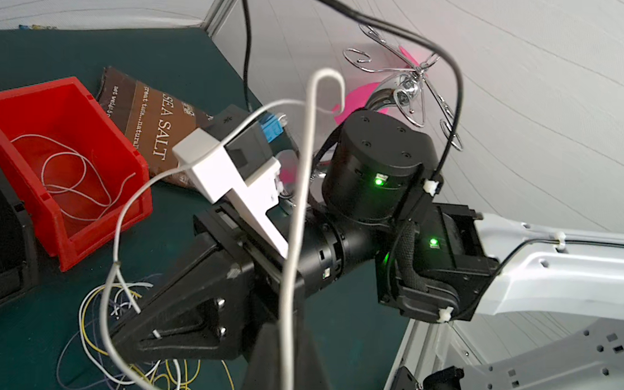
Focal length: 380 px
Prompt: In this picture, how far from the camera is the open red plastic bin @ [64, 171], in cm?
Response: 44.0cm

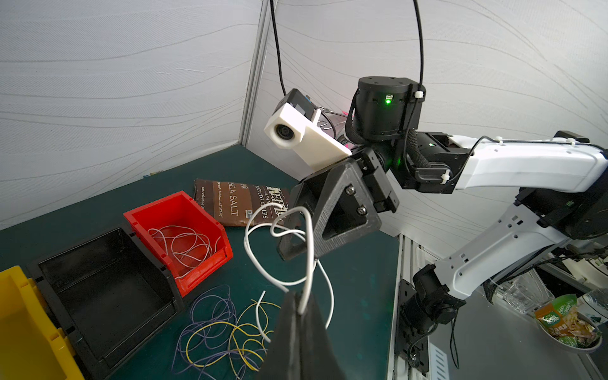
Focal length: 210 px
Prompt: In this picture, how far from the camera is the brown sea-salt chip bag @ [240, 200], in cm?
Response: 59.6cm

